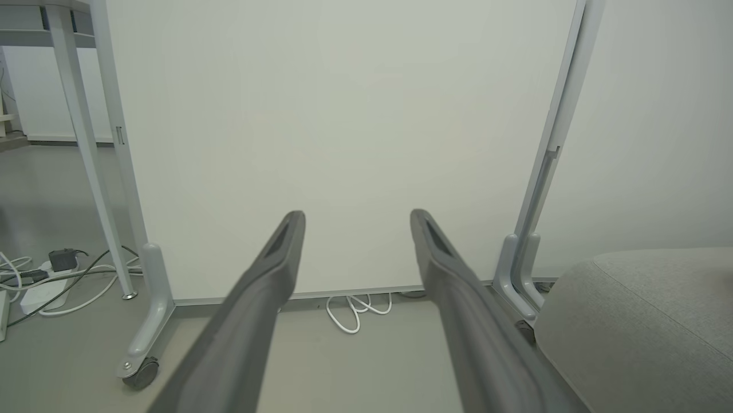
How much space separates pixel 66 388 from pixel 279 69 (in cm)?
81.8

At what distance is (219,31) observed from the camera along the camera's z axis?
1.723 ft

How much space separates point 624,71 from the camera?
0.70 meters

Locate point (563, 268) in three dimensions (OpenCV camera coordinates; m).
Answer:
(0.665, 0.240, 0.934)

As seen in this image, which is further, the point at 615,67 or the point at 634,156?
the point at 634,156

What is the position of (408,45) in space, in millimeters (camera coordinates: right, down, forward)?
(87, -325, 595)

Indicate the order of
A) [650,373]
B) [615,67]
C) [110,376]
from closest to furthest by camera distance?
[650,373], [110,376], [615,67]

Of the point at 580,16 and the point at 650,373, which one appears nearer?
the point at 650,373

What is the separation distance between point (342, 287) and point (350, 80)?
0.54 metres

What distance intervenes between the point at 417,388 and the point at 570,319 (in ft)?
1.16

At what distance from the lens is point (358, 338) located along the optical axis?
0.74 m

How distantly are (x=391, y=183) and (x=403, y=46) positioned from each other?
1.014 feet

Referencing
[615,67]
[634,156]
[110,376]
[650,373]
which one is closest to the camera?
[650,373]

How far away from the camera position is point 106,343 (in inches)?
25.92

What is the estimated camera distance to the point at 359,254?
0.76 metres

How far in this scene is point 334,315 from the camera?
81.2 centimetres

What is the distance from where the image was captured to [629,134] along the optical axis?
2.547ft

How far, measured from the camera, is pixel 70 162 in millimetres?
1739

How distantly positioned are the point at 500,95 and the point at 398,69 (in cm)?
26.3

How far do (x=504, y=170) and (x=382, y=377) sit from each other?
1.979 feet

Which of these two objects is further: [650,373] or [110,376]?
[110,376]

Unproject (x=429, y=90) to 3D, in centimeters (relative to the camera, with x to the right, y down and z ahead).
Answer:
(14.3, -24.4, 63.9)

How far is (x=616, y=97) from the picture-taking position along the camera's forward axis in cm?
72.8
